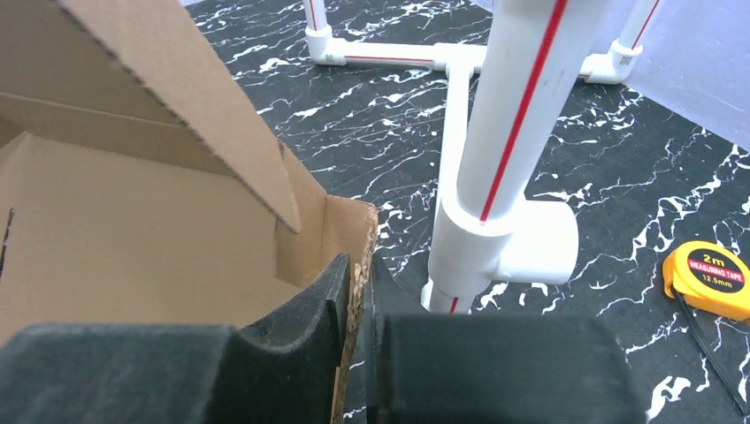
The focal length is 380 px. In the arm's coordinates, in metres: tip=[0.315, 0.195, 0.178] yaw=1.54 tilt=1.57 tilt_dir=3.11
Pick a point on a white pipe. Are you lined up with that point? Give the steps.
White pipe: pixel (539, 33)
Spot straight below the gripper: (368, 386)
Error right in the picture ~ 0.046 m
Error up in the picture ~ 0.003 m
Picture right, in the arm's axes = (cos(yaw), sin(yaw)) = (cos(1.54), sin(1.54)) = (0.031, 1.000)
Picture up, in the arm's axes = (-sin(yaw), cos(yaw)) = (-1.000, 0.031)
Move = error right * picture right + error up * picture up = 0.046 * (0.031, 1.000) + 0.003 * (-1.000, 0.031) = (-0.002, 0.046) m
Goal = tip + move = (0.315, 0.195) + (-0.002, 0.046) = (0.313, 0.241) m
Length of the move = sqrt((-0.002)**2 + 0.046**2) = 0.046 m
Lined up (within 0.02 m)? 0.046 >= 0.02, so no
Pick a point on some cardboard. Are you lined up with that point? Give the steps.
Cardboard: pixel (178, 225)
Spot straight below the gripper: (368, 386)
Error right in the picture ~ -0.105 m
Error up in the picture ~ 0.054 m
Picture right, in the arm's axes = (cos(yaw), sin(yaw)) = (cos(1.54), sin(1.54)) = (0.031, 1.000)
Picture up, in the arm's axes = (-sin(yaw), cos(yaw)) = (-1.000, 0.031)
Move = error right * picture right + error up * picture up = -0.105 * (0.031, 1.000) + 0.054 * (-1.000, 0.031) = (-0.057, -0.103) m
Goal = tip + move = (0.315, 0.195) + (-0.057, -0.103) = (0.258, 0.092) m
Length of the move = sqrt((-0.057)**2 + (-0.103)**2) = 0.118 m
Lined up (within 0.02 m)? 0.118 >= 0.02, so no
